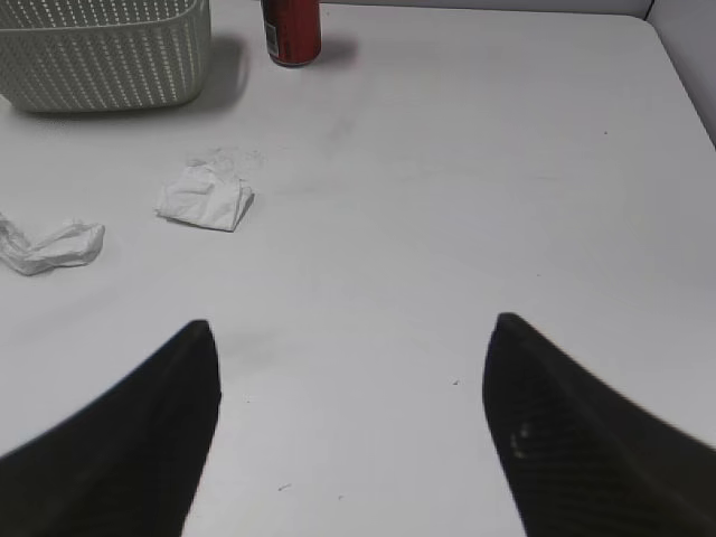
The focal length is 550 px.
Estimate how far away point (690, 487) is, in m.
0.062
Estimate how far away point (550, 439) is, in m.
0.089
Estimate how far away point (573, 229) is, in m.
0.418
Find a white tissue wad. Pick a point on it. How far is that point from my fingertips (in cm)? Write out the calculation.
Where the fingertips would meet: pixel (355, 363), depth ≈ 12.1 cm
White tissue wad: pixel (209, 196), depth ≈ 42.8 cm
Forward = object depth - fingertip depth = 42.8 - 12.1 = 30.7 cm
Right of the fingertips ≈ -11.6 cm
Down from the fingertips ≈ -6.6 cm
Distance = sqrt(forward^2 + right^2 + down^2) = sqrt(30.7^2 + (-11.6)^2 + (-6.6)^2) = 33.5 cm
